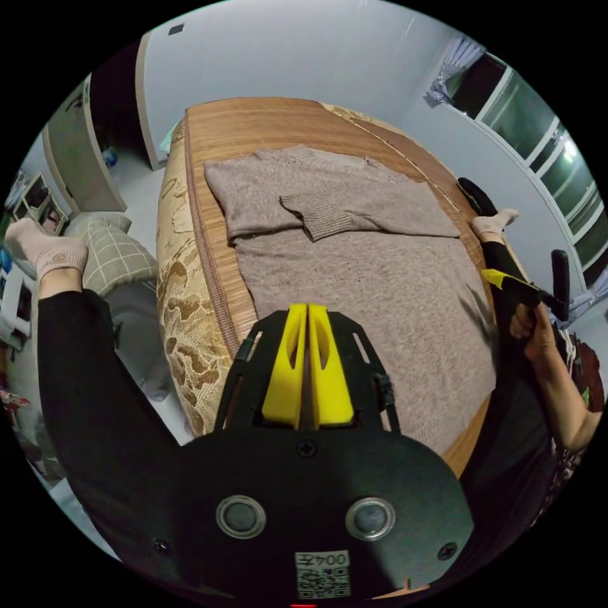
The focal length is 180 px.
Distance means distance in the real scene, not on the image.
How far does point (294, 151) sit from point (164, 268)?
412 mm

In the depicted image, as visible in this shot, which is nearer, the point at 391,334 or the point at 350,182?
the point at 391,334

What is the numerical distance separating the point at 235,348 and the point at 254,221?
171 millimetres

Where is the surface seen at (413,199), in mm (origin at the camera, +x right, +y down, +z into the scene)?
(298, -305, 389)

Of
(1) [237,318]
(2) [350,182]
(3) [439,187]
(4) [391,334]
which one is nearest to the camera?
(1) [237,318]

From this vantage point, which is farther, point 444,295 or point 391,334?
point 444,295

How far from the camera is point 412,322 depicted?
0.824ft

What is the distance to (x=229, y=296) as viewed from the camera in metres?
0.201

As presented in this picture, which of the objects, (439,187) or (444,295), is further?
(439,187)

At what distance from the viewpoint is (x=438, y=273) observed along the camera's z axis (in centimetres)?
31.5

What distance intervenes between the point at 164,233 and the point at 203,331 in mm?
198

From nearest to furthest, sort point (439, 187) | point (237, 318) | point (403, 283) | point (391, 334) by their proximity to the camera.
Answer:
point (237, 318) < point (391, 334) < point (403, 283) < point (439, 187)

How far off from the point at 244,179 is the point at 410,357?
1.339 feet

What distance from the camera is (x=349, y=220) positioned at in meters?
0.278

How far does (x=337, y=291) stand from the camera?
234mm

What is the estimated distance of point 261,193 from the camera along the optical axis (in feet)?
0.857

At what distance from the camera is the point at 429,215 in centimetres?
38.3

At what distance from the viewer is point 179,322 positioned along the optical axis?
19.2 centimetres

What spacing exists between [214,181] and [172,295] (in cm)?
20.9

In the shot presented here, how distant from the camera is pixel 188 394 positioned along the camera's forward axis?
17.6 cm

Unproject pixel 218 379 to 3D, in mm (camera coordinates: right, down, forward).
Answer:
(-96, 76, 173)

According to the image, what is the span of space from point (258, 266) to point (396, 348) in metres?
0.215

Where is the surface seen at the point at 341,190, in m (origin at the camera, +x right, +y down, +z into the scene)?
(0.073, -0.243, 0.316)
